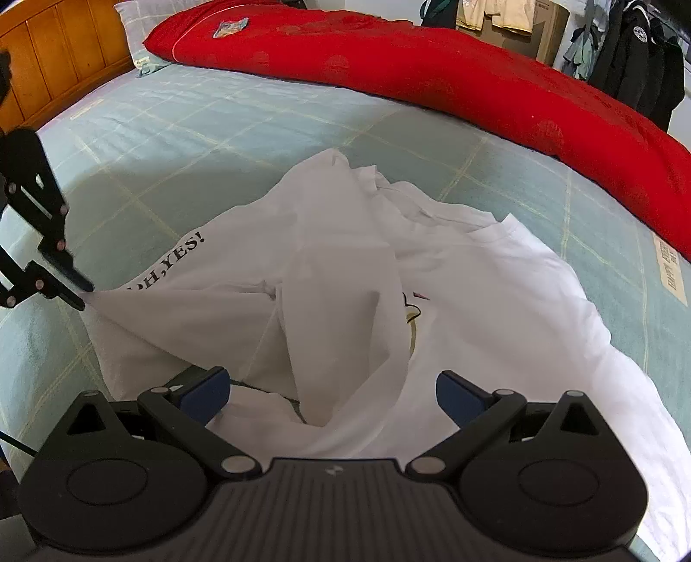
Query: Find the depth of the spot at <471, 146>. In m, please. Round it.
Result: roughly 0.40 metres
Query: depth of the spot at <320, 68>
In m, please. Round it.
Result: roughly 0.49 metres
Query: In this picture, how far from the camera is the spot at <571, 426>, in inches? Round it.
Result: roughly 3 inches
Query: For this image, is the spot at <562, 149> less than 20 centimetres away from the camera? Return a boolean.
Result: false
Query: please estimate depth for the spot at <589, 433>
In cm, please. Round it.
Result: roughly 6 centimetres
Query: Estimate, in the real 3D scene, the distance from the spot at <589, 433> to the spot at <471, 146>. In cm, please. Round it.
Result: roughly 44 centimetres
